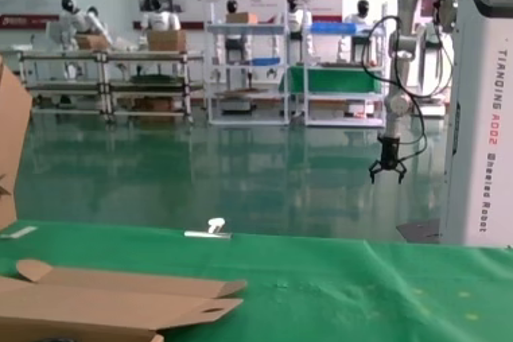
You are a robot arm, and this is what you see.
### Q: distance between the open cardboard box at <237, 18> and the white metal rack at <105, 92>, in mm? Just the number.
1617

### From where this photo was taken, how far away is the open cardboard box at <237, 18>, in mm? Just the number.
5434

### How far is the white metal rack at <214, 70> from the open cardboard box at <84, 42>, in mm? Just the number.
1370

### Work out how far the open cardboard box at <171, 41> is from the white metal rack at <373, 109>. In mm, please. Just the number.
2170

